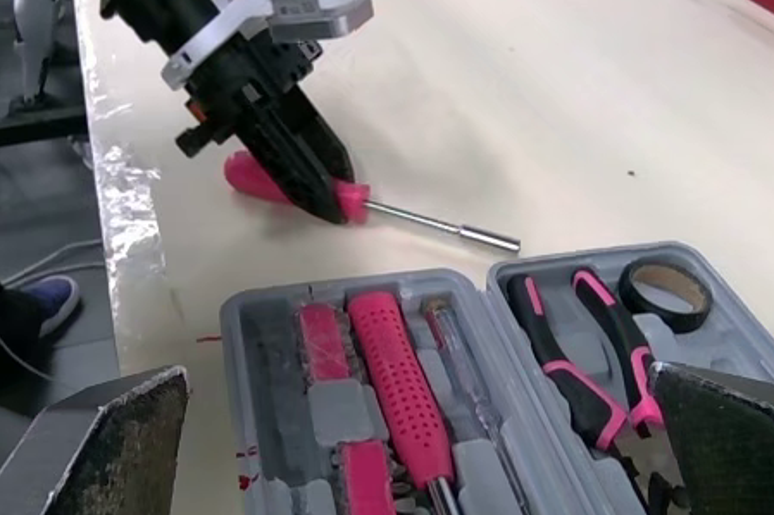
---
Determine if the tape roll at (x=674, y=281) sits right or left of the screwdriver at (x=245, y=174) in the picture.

Right.

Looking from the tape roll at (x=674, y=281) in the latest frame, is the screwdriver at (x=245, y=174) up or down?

Up.

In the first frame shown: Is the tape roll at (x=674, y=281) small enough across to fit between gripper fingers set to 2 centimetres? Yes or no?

No.

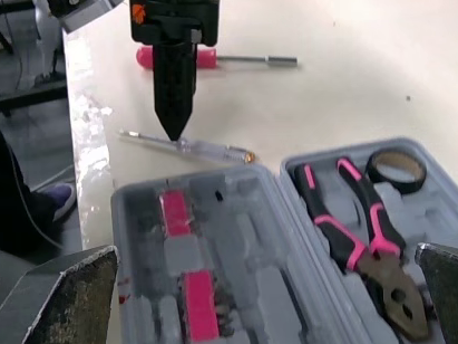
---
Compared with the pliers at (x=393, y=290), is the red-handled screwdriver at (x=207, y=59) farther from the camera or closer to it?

Farther.

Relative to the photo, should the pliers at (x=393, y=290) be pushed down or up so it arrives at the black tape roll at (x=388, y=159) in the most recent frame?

Up.

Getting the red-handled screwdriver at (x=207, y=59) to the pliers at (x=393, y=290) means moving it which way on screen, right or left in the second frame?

Right.

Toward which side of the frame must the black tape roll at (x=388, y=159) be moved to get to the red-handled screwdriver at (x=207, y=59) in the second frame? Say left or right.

Left.

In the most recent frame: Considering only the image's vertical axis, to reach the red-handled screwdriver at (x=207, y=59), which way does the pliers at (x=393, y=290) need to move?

Up.

